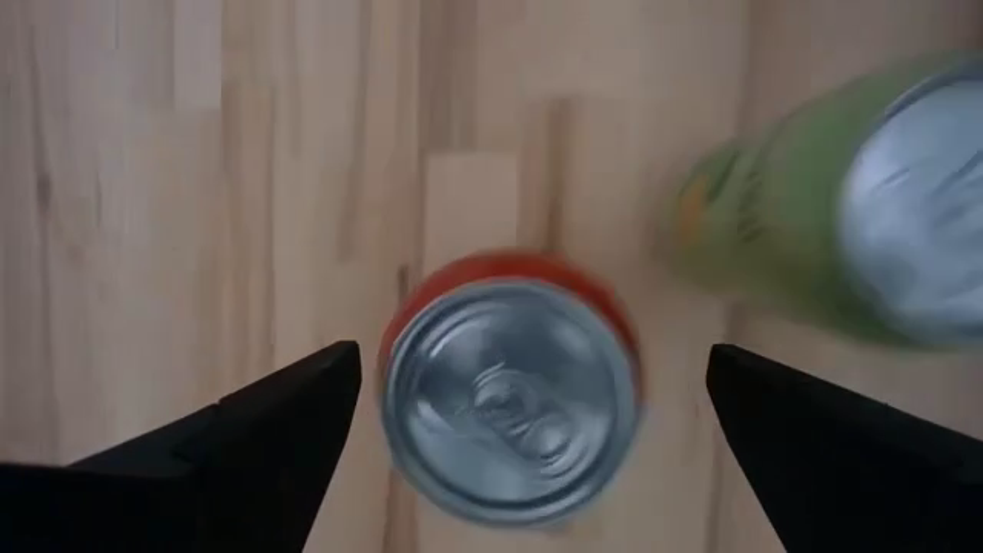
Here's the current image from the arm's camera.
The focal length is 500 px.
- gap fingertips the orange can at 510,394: 0.9 centimeters
